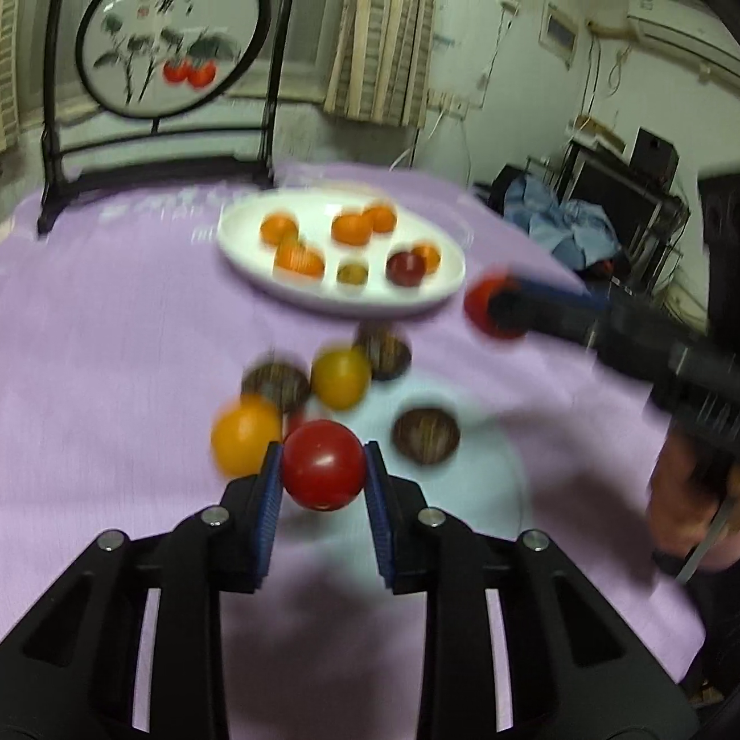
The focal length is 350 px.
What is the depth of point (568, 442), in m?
0.210
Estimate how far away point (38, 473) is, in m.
0.140
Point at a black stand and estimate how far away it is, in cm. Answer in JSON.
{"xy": [163, 86], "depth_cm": 32.3}
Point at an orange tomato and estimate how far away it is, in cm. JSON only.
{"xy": [245, 436], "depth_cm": 15.7}
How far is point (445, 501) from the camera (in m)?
0.174
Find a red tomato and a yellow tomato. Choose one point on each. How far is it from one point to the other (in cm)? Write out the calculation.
Red tomato: pixel (323, 465), depth ≈ 10.2 cm
Yellow tomato: pixel (340, 379), depth ≈ 19.5 cm
Difference across the image ≈ 2.4 cm
Depth difference = 19.5 - 10.2 = 9.3 cm
Distance = sqrt(difference across the image^2 + depth difference^2) = sqrt(2.4^2 + 9.3^2) = 9.6 cm
